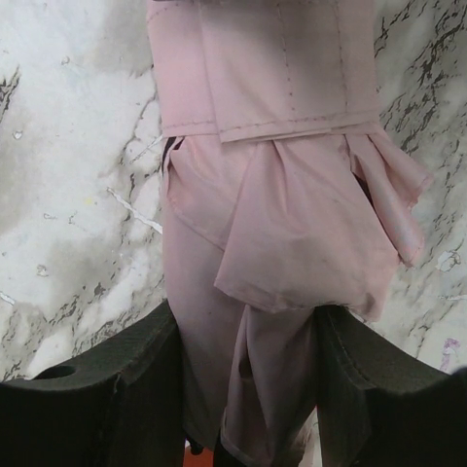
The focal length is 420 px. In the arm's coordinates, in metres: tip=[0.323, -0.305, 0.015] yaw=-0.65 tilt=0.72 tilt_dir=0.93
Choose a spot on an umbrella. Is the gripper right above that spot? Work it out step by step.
Umbrella: pixel (285, 225)
Where the gripper would land: (253, 291)
Error right in the picture ≈ 0.010 m
Error up in the picture ≈ 0.030 m
Picture right, in the arm's axes = (cos(yaw), sin(yaw)) = (cos(-0.65), sin(-0.65)) = (0.796, -0.605)
Picture up, in the arm's axes = (-sin(yaw), cos(yaw)) = (0.605, 0.796)
Move = error right × picture right + error up × picture up = 0.010 × (0.796, -0.605) + 0.030 × (0.605, 0.796) = (0.026, 0.018) m
Goal = tip + move = (0.323, -0.305) + (0.026, 0.018) = (0.349, -0.287) m
Length of the move = √(0.026² + 0.018²) = 0.032 m
Lined up (within 0.02 m)? 0.032 ≥ 0.02, so no
